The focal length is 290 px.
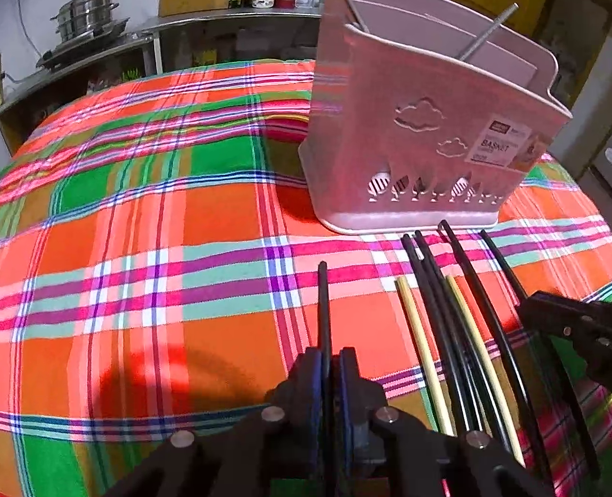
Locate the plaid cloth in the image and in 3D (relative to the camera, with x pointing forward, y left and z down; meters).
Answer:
[140, 239], at (0.147, 0.093, -0.007)

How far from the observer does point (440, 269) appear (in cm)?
15.7

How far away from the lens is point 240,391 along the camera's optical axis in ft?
0.358

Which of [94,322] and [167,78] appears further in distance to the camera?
[167,78]

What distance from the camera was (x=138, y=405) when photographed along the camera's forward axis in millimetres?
97

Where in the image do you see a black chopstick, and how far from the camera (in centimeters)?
(324, 301), 13.8 centimeters

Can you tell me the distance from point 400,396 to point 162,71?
1.178 metres

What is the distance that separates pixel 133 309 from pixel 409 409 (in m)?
0.137

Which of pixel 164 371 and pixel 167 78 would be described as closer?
pixel 164 371

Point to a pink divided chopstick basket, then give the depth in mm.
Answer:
(427, 143), 127 mm

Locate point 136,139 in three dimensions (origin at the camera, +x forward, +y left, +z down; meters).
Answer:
(0.208, 0.144, -0.096)

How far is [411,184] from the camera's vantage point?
15.1 centimetres

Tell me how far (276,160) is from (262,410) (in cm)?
16.0

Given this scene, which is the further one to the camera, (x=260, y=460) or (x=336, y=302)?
(x=336, y=302)

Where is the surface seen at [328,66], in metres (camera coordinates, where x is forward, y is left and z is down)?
(0.131, -0.010, -0.095)

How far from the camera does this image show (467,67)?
0.292ft

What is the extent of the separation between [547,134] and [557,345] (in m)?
0.134

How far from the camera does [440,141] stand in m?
0.126

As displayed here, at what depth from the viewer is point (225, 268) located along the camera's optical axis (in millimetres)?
142

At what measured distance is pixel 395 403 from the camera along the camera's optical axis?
11.0 cm
